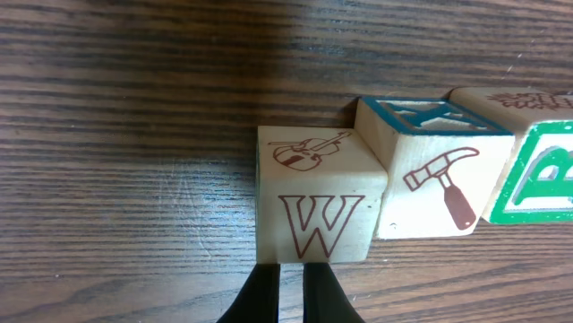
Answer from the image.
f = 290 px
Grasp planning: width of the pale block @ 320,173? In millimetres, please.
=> roughly 30 millimetres
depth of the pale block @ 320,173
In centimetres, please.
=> roughly 6.6 centimetres
